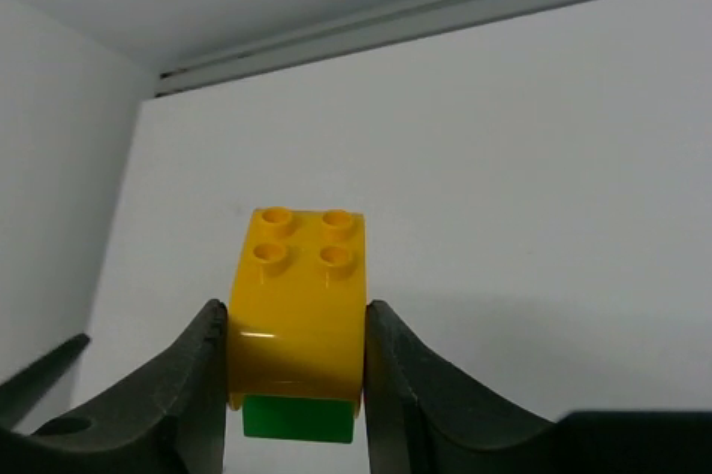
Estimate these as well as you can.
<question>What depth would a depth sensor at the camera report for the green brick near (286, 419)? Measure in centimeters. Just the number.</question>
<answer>14.1</answer>
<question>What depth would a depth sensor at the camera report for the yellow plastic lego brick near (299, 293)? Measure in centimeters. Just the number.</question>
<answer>14.0</answer>
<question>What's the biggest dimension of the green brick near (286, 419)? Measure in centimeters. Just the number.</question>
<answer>2.7</answer>
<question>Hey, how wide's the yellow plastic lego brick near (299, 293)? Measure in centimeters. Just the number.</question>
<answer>3.1</answer>
